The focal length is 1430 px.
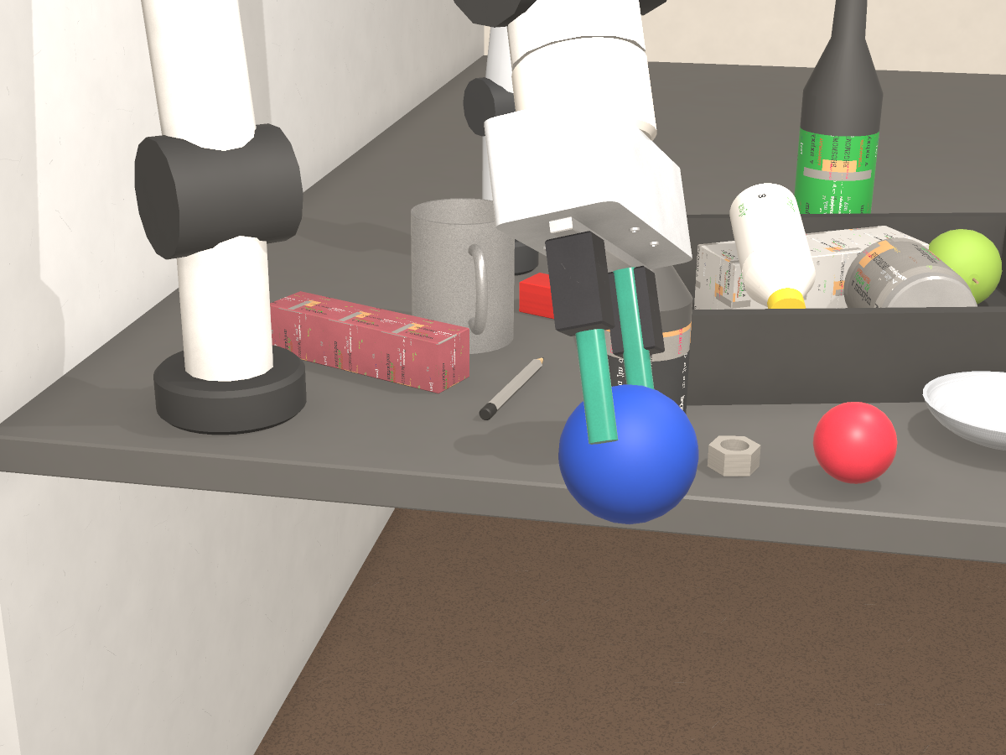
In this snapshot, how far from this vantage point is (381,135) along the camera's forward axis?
2079 millimetres

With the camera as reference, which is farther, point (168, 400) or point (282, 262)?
point (282, 262)

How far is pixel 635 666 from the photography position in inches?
75.51

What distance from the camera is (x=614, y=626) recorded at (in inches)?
79.27

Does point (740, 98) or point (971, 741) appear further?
point (740, 98)

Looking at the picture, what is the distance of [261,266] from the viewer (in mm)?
1061

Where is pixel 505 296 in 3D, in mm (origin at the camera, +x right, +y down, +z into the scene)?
(2, -70, 1232)

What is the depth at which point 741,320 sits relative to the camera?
1.10 meters

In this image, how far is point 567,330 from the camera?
64.8 cm

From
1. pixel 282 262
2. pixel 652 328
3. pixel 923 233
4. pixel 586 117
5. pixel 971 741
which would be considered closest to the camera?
pixel 586 117

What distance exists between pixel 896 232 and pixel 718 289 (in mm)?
198

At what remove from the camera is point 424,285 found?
1223 millimetres

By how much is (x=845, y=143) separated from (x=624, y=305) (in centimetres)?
71.6

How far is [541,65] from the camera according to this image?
0.69 metres

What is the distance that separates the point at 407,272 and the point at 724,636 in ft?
2.69

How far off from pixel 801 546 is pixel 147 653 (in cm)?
117.5

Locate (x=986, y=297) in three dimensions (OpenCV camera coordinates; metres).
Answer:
(0.450, -0.074, 1.330)
